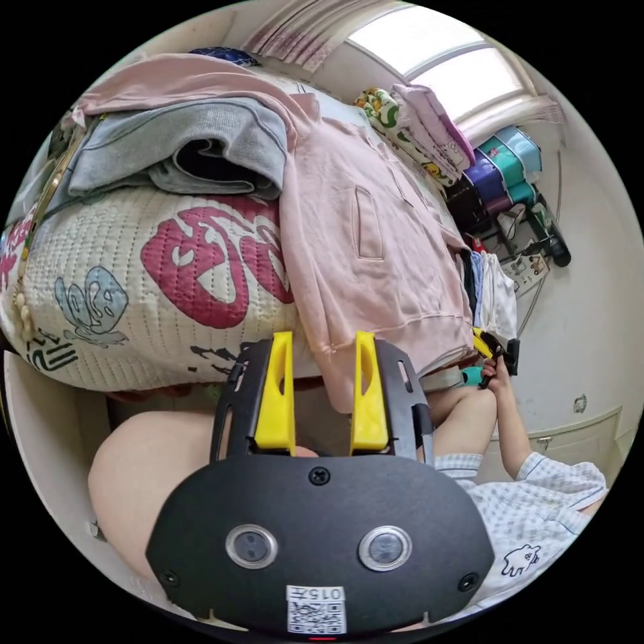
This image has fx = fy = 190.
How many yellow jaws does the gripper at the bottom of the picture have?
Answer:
The gripper has two yellow jaws.
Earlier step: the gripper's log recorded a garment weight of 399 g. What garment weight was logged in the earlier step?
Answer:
399 g
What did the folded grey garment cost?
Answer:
The photo can't tell me that.
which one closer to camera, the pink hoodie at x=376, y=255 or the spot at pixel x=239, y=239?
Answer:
The spot at pixel x=239, y=239.
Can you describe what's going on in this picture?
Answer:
A seated person in checked clothes is by a bed with a pink garment and a folded grey one laid on it, seen from above a black gripper with yellow jaws.
